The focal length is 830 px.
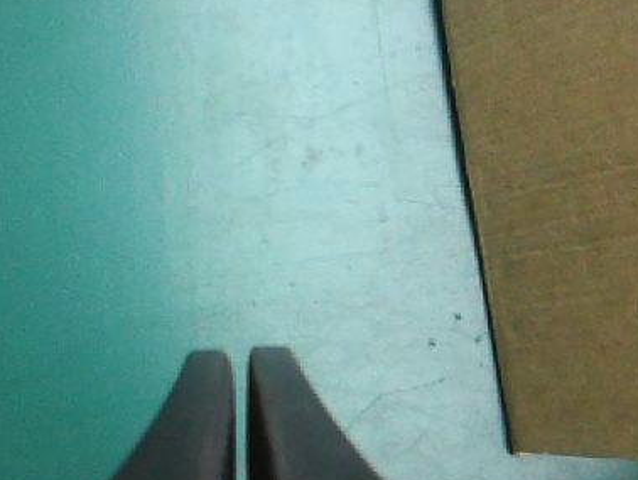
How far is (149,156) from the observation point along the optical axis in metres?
0.296

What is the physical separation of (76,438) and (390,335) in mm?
114

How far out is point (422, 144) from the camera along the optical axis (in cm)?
31.8

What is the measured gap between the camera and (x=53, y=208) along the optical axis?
0.937ft

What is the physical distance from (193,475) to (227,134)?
22.8 cm

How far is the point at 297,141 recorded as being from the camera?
308 mm

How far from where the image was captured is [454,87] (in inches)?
12.50

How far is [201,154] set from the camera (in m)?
0.300

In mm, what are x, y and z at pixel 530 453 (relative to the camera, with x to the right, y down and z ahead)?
(72, 73, 305)

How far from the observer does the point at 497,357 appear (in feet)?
1.023

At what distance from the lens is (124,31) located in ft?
0.983

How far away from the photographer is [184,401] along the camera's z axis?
0.099m

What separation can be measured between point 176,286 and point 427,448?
0.104 meters

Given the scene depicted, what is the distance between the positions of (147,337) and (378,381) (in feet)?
0.272

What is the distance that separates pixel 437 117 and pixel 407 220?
42mm

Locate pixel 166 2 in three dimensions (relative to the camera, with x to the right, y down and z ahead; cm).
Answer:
(-5.7, -8.9, 30.4)

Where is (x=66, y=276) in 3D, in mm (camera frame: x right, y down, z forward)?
(-87, 13, 284)

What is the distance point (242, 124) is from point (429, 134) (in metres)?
0.071
